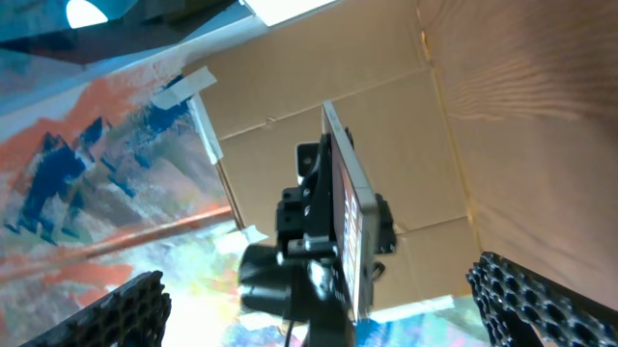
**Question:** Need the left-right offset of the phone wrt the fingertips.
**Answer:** 1.0 inches right.

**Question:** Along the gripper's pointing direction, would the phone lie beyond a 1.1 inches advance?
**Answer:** Yes.

